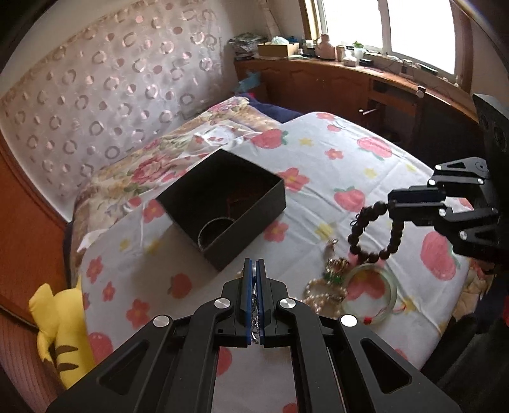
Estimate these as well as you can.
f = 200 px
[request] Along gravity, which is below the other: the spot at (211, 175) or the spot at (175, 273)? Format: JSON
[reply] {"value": "spot at (175, 273)"}
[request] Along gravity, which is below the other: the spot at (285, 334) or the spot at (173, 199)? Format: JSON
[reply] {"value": "spot at (173, 199)"}
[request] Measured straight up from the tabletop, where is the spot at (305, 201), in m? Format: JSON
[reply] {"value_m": 0.000}
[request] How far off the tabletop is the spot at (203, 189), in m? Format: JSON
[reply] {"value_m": 0.019}
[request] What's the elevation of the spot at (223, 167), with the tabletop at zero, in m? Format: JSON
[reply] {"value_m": 0.033}
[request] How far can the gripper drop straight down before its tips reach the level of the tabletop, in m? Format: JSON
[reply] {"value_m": 0.093}
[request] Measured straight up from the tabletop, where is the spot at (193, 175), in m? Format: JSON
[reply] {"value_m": 0.049}
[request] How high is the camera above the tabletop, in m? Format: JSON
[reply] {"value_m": 0.216}
